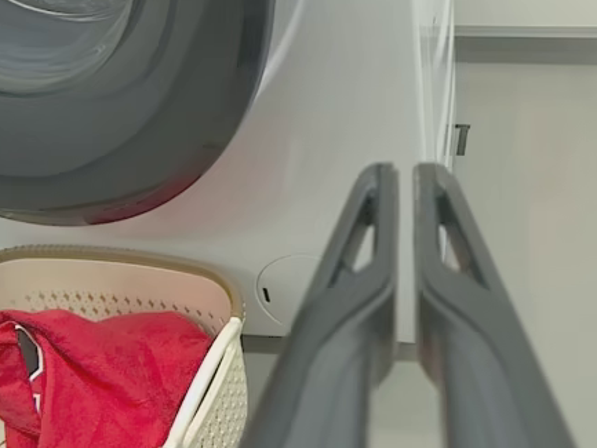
Q1. Report the depth value at the surface at <458, 145>.
A1. I'd say 90.9 cm.

Q2. Which is closer to the camera if you compare the surface at <270, 320> and the surface at <61, 115>?
A2. The surface at <61, 115> is nearer.

Q3. please estimate depth for the surface at <275, 244>
A3. Looks like 57.7 cm.

Q4. distance from the surface at <61, 115> to the surface at <270, 320>?
A4. Roughly 26.3 cm.

Q5. Where along the depth axis is the surface at <156, 218>, counting from the camera?
A5. That's 58.4 cm.

Q6. Tell me the distance between the camera and the surface at <192, 254>.
A6. 60.5 cm, roughly.

Q7. Looking at this photo, what's the depth of the surface at <266, 106>?
A7. It's roughly 48.7 cm from the lens.

